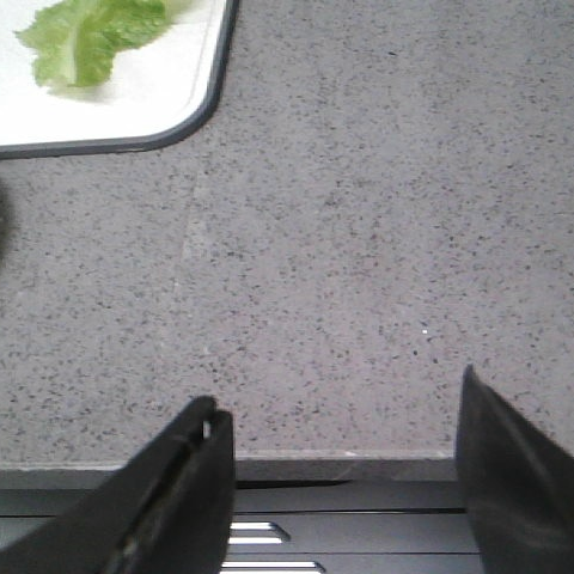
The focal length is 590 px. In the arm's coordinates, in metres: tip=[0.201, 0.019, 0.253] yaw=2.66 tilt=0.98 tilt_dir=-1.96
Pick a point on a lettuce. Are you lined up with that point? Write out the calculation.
Lettuce: at (77, 36)
Going straight down, the gripper lands at: (398, 563)
Offset right in the picture ≈ -0.193 m
Offset up in the picture ≈ 0.330 m
Picture right, in the arm's axes = (cos(yaw), sin(yaw)) = (cos(2.66), sin(2.66)) = (-0.886, 0.463)
Picture up, in the arm's axes = (-sin(yaw), cos(yaw)) = (-0.463, -0.886)
Move = offset right * picture right + offset up * picture up = -0.193 * (-0.886, 0.463) + 0.330 * (-0.463, -0.886) = (0.018, -0.382) m
New position = tip + move = (0.201, 0.019) + (0.018, -0.382) = (0.219, -0.363) m
Length of the move = sqrt(0.018^2 + (-0.382)^2) = 0.382 m
Lined up (within 0.02 m)? 0.382 >= 0.02, so no
